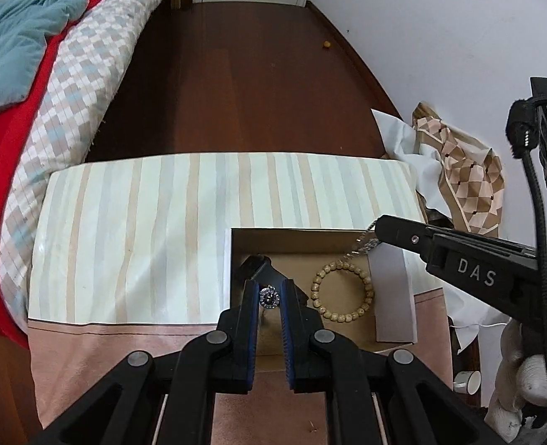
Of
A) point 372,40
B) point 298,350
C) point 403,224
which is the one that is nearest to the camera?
point 298,350

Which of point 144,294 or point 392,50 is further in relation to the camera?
point 392,50

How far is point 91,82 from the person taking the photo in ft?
1.131

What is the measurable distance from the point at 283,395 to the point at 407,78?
1229mm

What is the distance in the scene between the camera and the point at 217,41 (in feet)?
3.830

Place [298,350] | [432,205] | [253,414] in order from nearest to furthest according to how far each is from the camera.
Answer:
[298,350] → [253,414] → [432,205]

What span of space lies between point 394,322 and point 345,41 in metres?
1.666

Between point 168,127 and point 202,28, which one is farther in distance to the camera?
point 202,28

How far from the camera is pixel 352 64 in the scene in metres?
1.282

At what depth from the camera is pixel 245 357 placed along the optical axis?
0.235ft

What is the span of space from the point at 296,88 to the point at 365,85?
44.1 centimetres

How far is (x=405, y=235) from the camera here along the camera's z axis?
150 millimetres

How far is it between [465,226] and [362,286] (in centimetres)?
57.1

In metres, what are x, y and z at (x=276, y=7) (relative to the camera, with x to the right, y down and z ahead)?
(0.039, -1.712, 1.513)

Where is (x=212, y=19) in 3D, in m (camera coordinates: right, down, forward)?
(-0.401, -1.360, 1.286)

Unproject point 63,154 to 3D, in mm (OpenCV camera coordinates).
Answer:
(-328, -106, 290)

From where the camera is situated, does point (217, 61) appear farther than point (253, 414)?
Yes

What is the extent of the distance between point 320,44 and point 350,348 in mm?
1744

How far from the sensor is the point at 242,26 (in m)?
1.284

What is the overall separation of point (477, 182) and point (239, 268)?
29.67 inches

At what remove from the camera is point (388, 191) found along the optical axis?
0.358m

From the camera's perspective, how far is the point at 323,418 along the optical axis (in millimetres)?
223

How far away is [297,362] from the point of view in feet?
0.230
